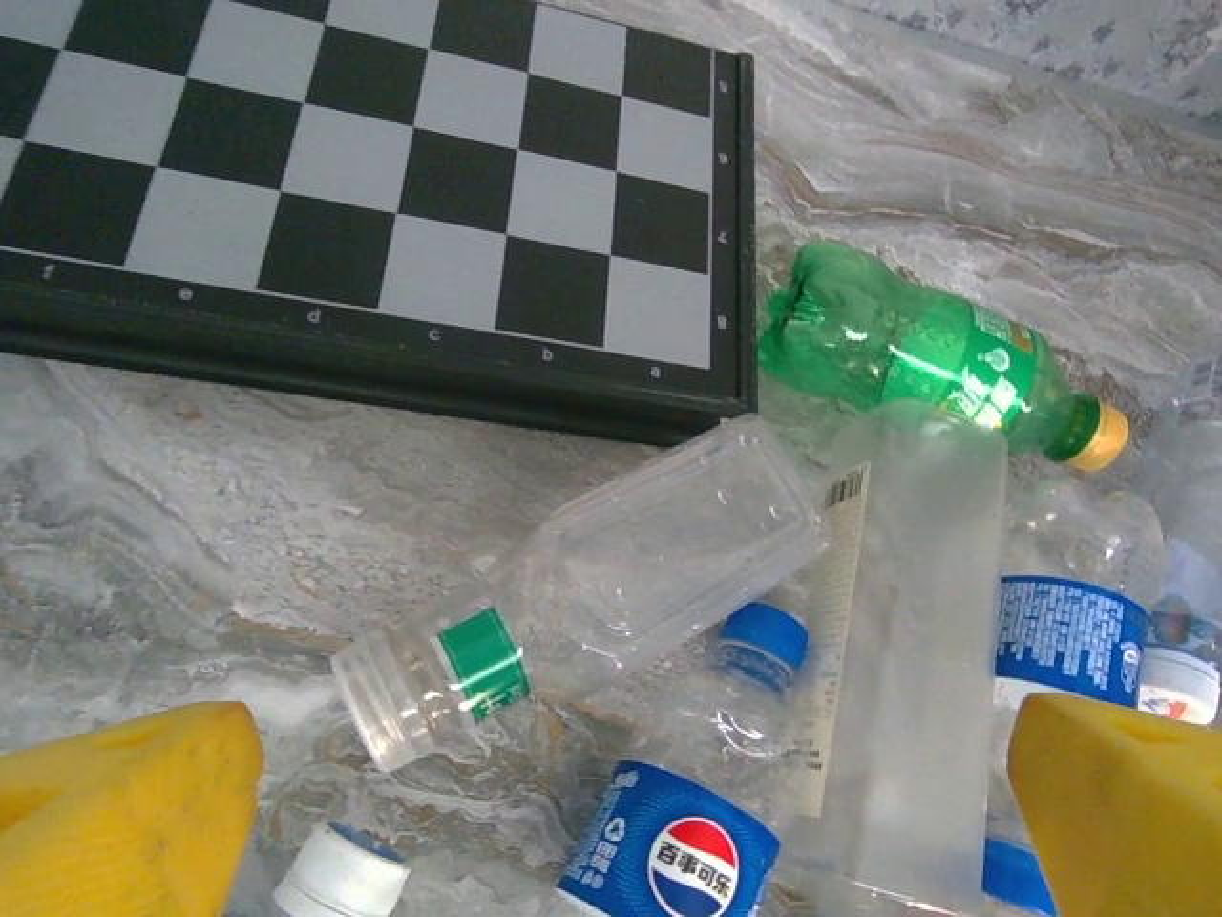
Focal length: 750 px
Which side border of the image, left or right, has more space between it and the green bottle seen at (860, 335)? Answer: left
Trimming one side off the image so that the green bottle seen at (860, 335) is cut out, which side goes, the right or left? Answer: right
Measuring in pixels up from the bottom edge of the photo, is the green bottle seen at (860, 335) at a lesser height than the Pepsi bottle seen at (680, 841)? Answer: no
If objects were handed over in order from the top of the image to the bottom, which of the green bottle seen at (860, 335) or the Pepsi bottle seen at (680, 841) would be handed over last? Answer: the Pepsi bottle
